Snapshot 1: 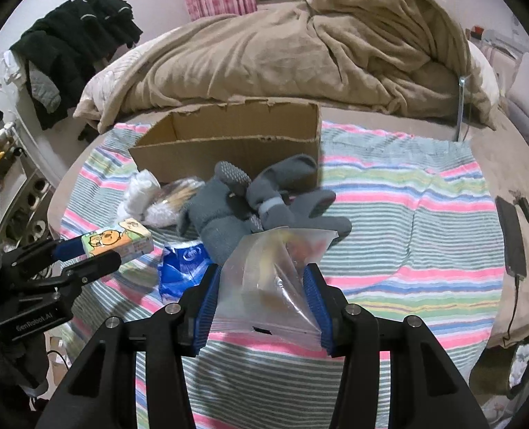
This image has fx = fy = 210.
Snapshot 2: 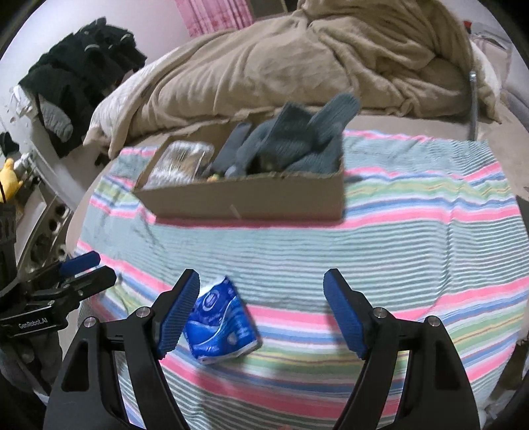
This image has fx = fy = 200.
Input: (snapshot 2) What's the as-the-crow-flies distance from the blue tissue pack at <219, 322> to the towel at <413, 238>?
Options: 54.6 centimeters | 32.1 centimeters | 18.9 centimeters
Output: 18.9 centimeters
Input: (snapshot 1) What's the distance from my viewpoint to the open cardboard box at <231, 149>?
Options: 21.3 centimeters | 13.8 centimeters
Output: 21.3 centimeters
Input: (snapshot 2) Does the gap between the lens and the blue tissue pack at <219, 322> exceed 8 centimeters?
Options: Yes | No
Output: Yes
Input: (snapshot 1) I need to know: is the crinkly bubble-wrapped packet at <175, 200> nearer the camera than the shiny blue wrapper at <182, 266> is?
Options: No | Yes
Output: No
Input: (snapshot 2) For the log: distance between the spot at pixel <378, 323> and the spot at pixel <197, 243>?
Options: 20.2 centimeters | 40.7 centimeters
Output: 20.2 centimeters
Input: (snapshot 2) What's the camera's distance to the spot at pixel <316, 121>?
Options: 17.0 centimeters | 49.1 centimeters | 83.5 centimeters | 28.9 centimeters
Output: 17.0 centimeters
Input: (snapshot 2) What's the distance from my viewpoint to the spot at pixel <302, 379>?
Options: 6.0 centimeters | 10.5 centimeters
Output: 10.5 centimeters
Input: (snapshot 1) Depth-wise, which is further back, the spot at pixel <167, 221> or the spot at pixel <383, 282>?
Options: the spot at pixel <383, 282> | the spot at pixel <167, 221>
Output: the spot at pixel <167, 221>
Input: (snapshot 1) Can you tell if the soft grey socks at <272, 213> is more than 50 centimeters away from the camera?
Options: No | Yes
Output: No
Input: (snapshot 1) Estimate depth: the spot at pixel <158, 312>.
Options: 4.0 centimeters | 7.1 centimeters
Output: 7.1 centimeters
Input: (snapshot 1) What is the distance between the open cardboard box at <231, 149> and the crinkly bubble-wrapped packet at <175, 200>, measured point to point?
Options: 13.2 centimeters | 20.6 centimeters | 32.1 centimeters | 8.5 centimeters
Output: 8.5 centimeters
